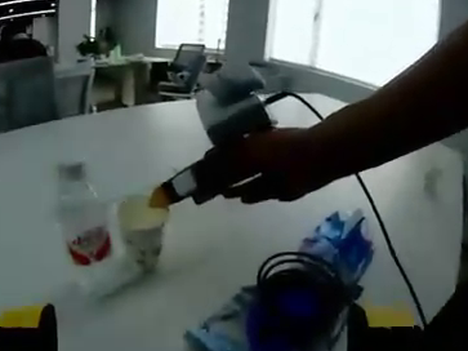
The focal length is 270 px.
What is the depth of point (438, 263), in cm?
36.2
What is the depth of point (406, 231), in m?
0.442
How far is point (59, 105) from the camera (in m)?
1.003
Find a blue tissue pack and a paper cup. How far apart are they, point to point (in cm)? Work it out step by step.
Blue tissue pack: pixel (341, 241), depth ≈ 38.1 cm
Paper cup: pixel (141, 220), depth ≈ 32.0 cm
Gap in the image plane ≈ 28.5 cm
Depth gap = 38.1 − 32.0 = 6.1 cm
Distance = √(gap in the image plane² + depth gap²) = √(28.5² + 6.1²) = 29.1 cm
